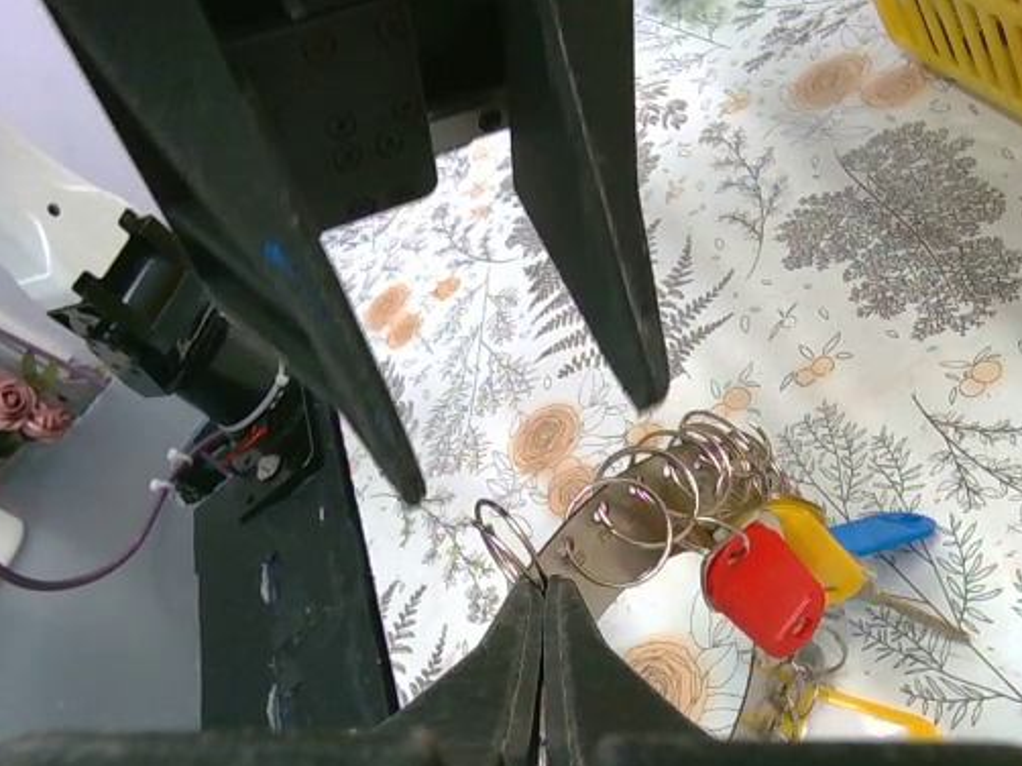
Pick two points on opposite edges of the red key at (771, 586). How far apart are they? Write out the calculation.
True span ≈ 2.0 cm
Opposite edges: (735, 622), (799, 559)
Apparent span = √((799 - 735)² + (622 - 559)²) = 90 px
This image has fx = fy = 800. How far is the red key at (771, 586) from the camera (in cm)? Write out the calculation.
Depth = focal length · true span / apparent span = 800 · 2.0 / 90 = 17.8 cm
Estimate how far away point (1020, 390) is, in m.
0.271
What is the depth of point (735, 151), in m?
0.423
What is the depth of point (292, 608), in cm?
43.5
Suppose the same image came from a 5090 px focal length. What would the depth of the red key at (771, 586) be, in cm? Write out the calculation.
Depth = focal length · true span / apparent span = 5090 · 2.0 / 90 = 113.1 cm
